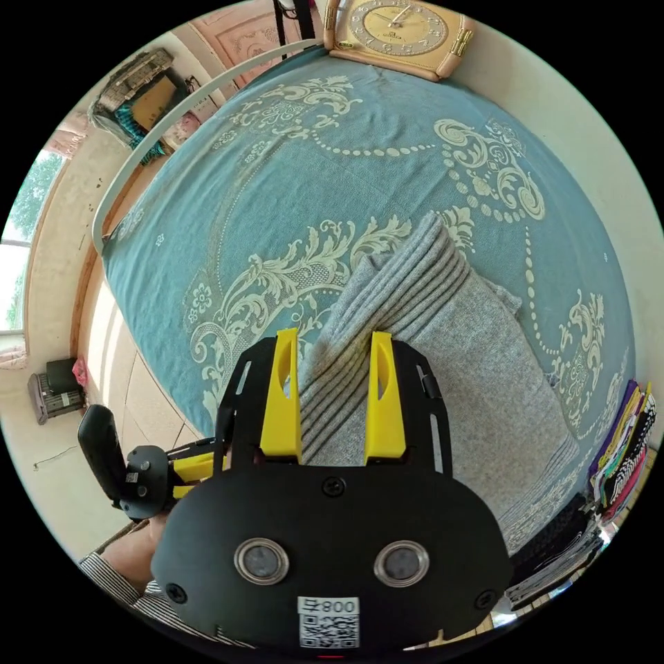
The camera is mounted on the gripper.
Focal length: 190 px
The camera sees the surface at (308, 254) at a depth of 20 cm.
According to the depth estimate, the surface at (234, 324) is 21 cm from the camera.
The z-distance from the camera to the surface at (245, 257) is 21 cm.
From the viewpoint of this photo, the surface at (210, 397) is 21 cm away.
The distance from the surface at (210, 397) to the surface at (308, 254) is 21 cm.
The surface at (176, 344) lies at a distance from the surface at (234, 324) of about 11 cm.
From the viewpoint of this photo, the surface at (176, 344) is 22 cm away.
